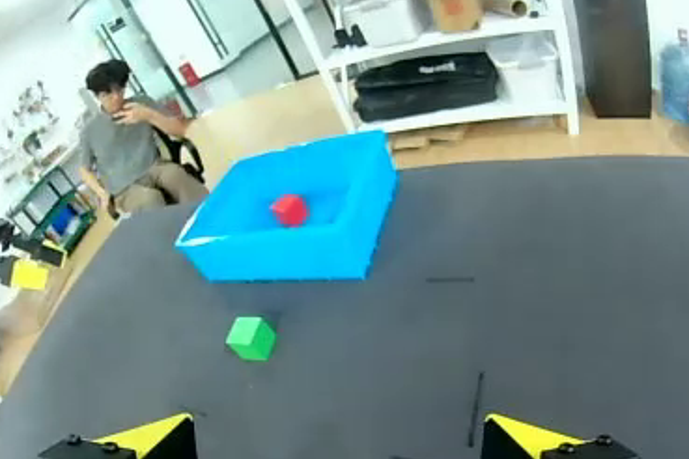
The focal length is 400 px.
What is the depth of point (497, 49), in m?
1.55
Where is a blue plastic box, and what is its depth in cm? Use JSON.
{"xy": [234, 237], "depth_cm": 38.7}
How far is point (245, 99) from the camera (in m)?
3.73
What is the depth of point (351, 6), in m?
1.35
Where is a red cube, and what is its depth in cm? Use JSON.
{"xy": [288, 206], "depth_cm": 46.2}
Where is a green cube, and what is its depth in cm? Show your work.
Pixel: (251, 336)
Opposite edges: (226, 339), (275, 339)
Apparent size = 275 - 226 = 49 px
Real size ≈ 4.6 cm
Depth = focal length · real size / apparent size = 400 · 4.6 / 49 = 37.6 cm
